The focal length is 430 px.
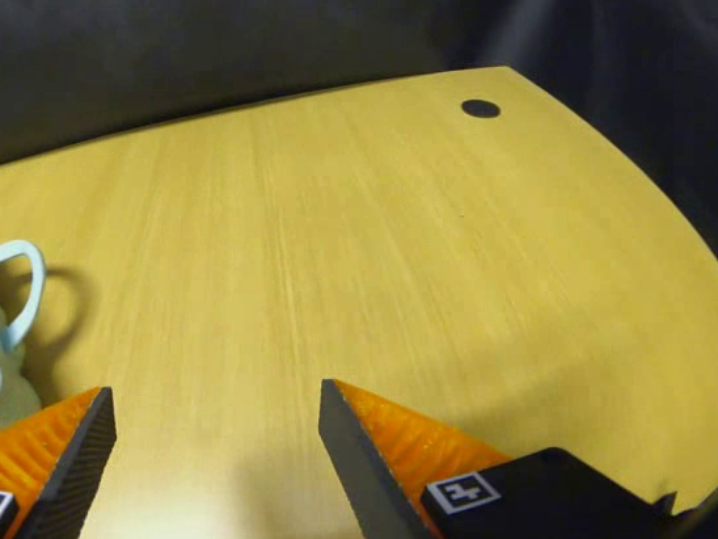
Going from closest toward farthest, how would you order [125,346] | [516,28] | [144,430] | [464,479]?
1. [464,479]
2. [144,430]
3. [125,346]
4. [516,28]

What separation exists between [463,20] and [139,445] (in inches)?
29.85

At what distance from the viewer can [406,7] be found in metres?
0.526

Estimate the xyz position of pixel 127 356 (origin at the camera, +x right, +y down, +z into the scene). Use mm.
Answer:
(-189, 89, 311)

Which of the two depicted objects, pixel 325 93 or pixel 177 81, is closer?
pixel 177 81

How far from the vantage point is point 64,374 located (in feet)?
0.963

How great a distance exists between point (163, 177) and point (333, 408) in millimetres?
454

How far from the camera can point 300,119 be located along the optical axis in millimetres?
563

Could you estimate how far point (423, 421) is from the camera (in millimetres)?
131

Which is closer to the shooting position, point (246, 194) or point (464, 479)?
point (464, 479)

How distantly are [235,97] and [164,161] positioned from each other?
171mm

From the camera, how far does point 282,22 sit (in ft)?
1.634

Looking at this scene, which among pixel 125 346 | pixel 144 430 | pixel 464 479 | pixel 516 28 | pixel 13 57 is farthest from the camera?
pixel 516 28

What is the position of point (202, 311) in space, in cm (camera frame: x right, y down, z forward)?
(-13.4, 4.3, 34.6)

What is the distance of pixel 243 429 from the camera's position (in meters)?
0.275

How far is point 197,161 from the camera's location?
0.506m

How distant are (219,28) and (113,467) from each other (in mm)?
606

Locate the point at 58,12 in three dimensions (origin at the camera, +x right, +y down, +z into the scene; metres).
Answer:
(-0.378, -0.405, 0.361)

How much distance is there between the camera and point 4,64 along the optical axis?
0.384 m

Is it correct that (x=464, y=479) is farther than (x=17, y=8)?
No

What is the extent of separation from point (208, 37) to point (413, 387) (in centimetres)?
55.3

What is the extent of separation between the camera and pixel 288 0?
1.550ft

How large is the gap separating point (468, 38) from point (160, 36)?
49.6 cm
